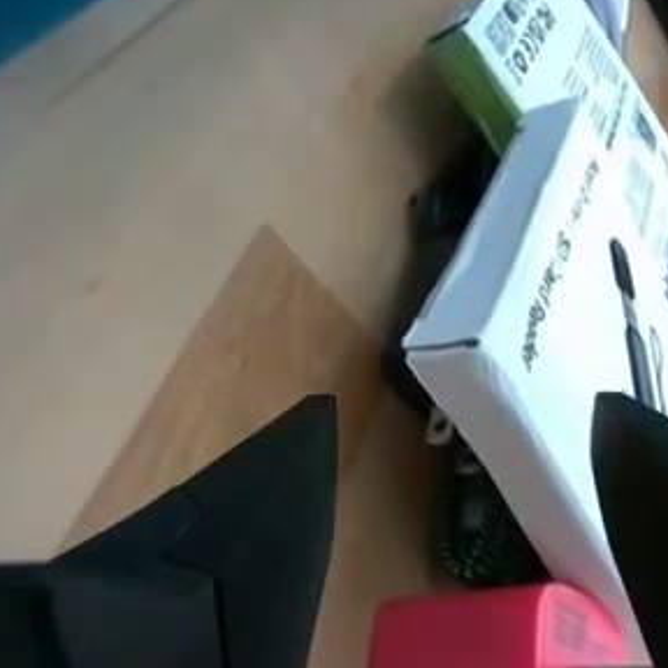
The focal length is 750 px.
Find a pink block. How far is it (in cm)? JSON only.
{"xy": [478, 648], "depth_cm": 13.5}
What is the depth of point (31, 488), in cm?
10.6
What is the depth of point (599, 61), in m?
0.248
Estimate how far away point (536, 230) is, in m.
0.142
